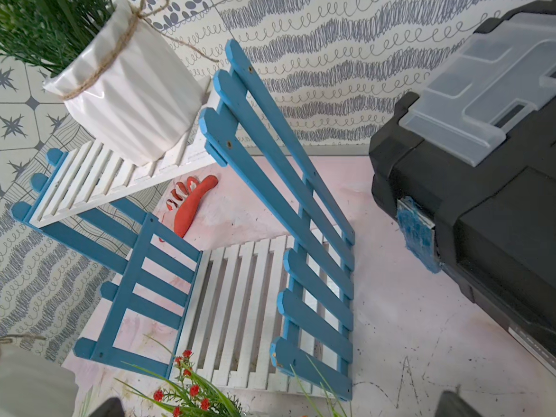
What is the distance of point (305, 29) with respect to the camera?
17.47 inches

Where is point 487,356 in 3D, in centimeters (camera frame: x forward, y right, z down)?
(30.6, 20.6, 13.7)

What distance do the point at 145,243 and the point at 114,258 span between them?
0.163 ft

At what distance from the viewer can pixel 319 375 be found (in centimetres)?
29.0

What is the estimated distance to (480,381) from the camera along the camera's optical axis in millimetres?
298

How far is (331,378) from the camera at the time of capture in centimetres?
30.9

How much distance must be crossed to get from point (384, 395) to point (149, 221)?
1.292 feet

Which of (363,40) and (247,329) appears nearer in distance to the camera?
(363,40)

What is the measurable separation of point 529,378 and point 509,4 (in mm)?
328

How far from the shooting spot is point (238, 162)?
240 millimetres

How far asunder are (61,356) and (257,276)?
572mm

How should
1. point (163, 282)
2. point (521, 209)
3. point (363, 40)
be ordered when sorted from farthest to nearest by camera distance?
point (163, 282), point (363, 40), point (521, 209)

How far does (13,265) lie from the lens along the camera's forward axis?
63.8cm

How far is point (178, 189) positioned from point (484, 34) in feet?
2.066

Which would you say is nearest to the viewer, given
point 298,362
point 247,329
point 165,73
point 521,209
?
point 521,209

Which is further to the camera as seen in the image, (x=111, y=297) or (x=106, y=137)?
(x=111, y=297)

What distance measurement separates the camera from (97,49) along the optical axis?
0.686ft

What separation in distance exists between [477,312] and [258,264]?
0.971ft

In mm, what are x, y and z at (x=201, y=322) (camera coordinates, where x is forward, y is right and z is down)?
(498, -122, 171)

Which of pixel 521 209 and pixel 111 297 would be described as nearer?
pixel 521 209

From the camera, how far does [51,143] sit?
2.224 feet

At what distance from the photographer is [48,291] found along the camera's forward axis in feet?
2.261

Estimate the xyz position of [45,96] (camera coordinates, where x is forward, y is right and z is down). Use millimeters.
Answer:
(665, -478, -212)
